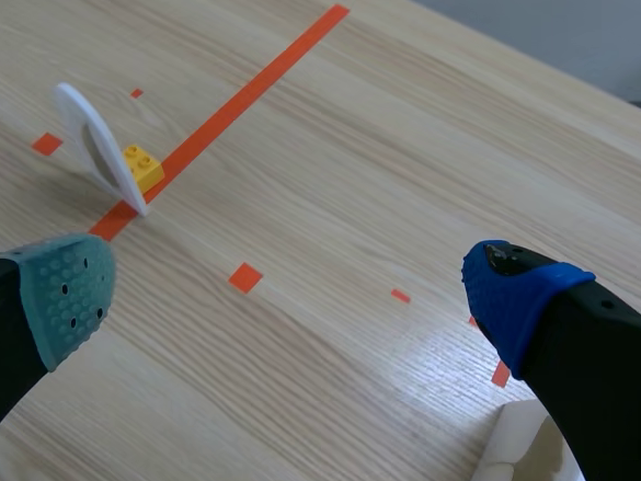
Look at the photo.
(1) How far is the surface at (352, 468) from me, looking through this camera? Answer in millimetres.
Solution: 276 millimetres
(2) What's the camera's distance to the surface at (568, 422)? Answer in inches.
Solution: 3.2 inches
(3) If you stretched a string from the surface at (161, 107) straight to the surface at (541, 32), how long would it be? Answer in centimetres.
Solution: 109.9 centimetres
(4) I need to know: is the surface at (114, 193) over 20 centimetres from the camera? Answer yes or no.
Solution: yes
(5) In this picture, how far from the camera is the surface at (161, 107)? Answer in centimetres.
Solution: 39.7 centimetres
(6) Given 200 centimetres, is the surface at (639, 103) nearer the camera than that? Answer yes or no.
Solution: yes
